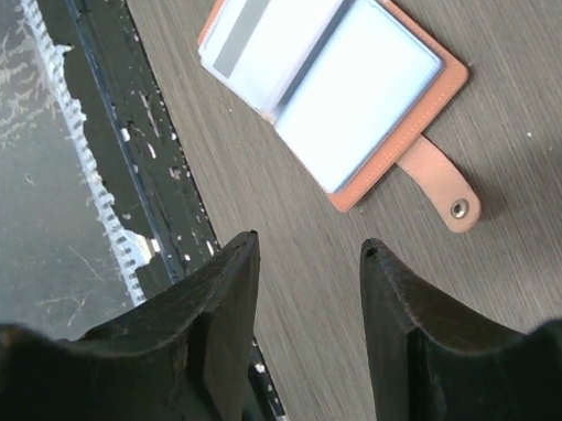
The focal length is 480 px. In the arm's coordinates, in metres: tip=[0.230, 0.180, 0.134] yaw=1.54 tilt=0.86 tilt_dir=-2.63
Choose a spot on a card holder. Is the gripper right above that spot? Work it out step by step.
Card holder: pixel (347, 173)
Where the gripper would land: (428, 192)
Offset right in the image ≈ -0.044 m
Offset up in the image ≈ 0.008 m
Image right, in the arm's axes = (cos(yaw), sin(yaw)) = (cos(1.54), sin(1.54)) = (0.031, 1.000)
Image up, in the arm's axes = (-sin(yaw), cos(yaw)) = (-1.000, 0.031)
Move = offset right * image right + offset up * image up = -0.044 * (0.031, 1.000) + 0.008 * (-1.000, 0.031) = (-0.009, -0.044) m
Goal = tip + move = (0.230, 0.180) + (-0.009, -0.044) = (0.221, 0.136) m
Distance to move = sqrt((-0.009)^2 + (-0.044)^2) = 0.045 m
Lined up (within 0.02 m)? 0.045 >= 0.02, so no
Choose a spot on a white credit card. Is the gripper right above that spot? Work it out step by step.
White credit card: pixel (369, 76)
Where the gripper would land: (428, 192)
Offset right in the image ≈ -0.032 m
Offset up in the image ≈ 0.060 m
Image right, in the arm's axes = (cos(yaw), sin(yaw)) = (cos(1.54), sin(1.54)) = (0.031, 1.000)
Image up, in the arm's axes = (-sin(yaw), cos(yaw)) = (-1.000, 0.031)
Move = offset right * image right + offset up * image up = -0.032 * (0.031, 1.000) + 0.060 * (-1.000, 0.031) = (-0.061, -0.030) m
Goal = tip + move = (0.230, 0.180) + (-0.061, -0.030) = (0.169, 0.150) m
Distance to move = sqrt((-0.061)^2 + (-0.030)^2) = 0.068 m
Lined up (within 0.02 m)? 0.068 >= 0.02, so no
